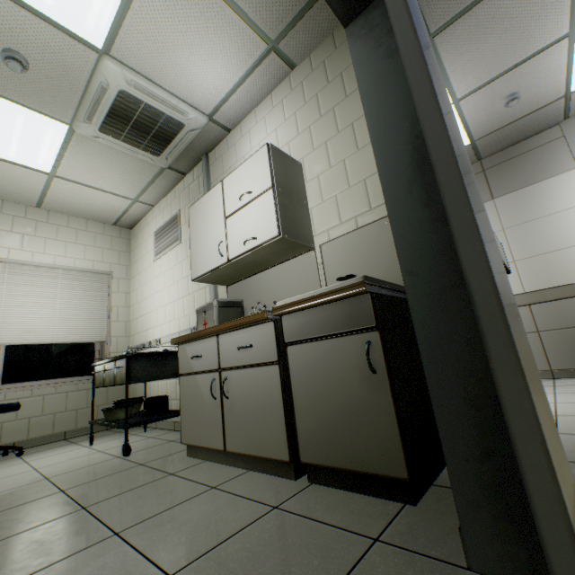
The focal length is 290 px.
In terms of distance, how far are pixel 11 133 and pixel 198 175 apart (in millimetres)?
1887

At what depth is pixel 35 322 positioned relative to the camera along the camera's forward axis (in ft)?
12.8

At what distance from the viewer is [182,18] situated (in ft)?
7.30

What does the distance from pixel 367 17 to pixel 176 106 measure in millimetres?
2273

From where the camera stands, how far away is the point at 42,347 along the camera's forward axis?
4023 mm

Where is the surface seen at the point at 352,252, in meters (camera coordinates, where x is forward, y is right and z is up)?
(2.09, 0.47, 0.25)

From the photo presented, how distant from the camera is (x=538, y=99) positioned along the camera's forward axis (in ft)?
11.3

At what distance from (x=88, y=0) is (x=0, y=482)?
12.1ft

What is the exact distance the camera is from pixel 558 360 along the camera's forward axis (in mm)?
3693

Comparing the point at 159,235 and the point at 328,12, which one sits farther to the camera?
the point at 159,235

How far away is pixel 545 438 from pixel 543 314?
175 inches

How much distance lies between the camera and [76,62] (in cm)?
243

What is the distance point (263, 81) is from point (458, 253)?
298 centimetres

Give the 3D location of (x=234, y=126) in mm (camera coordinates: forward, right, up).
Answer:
(3279, -599, 1839)

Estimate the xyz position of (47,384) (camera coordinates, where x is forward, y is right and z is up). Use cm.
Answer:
(379, -317, -128)

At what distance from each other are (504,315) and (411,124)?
0.85 metres

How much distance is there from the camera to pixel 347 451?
4.49 feet

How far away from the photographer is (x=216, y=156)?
351cm

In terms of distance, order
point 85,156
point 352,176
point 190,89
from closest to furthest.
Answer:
1. point 352,176
2. point 190,89
3. point 85,156

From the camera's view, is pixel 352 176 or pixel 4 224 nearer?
pixel 352 176

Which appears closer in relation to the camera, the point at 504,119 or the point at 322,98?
the point at 322,98

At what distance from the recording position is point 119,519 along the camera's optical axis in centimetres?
140

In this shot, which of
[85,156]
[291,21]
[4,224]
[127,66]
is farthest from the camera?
[4,224]
